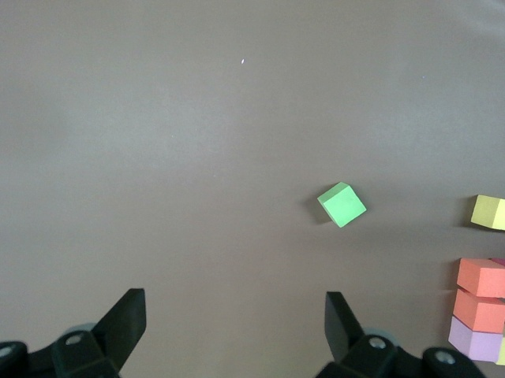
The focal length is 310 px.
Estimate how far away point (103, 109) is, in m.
0.63
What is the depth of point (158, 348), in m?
0.68
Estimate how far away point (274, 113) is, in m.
0.62
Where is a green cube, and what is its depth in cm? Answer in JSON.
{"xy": [341, 202], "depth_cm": 57.9}
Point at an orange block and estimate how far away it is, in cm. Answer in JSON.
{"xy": [483, 314], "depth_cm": 60.1}
